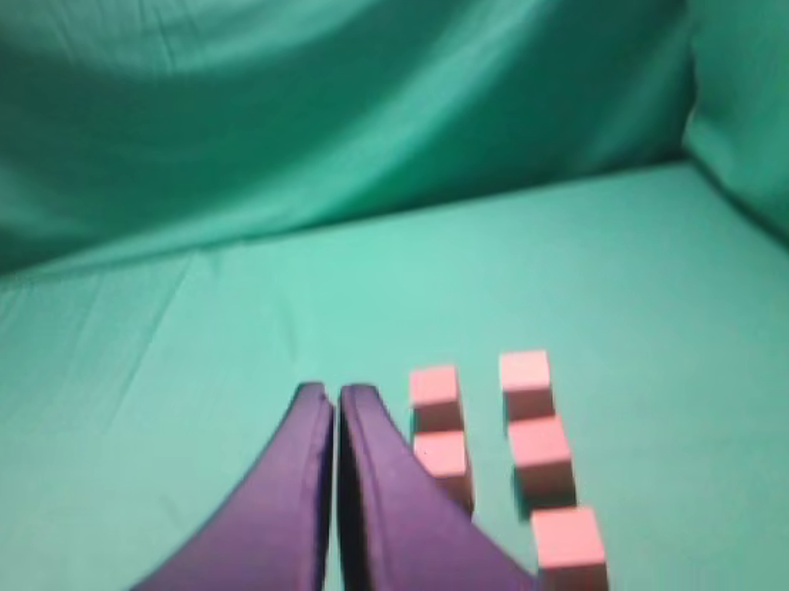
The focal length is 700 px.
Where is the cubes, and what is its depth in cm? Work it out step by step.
Pixel: (526, 385)
Opposite edges: (502, 387), (550, 382)
Size in the image = √((550 - 502)² + (387 - 382)²) = 48 px
Physical size ≈ 2.9 cm
Distance = focal length · physical size / size in the image = 700 · 2.9 / 48 = 42.3 cm
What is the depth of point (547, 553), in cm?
33.7
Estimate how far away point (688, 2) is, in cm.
62.8
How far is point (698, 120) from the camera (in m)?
0.668
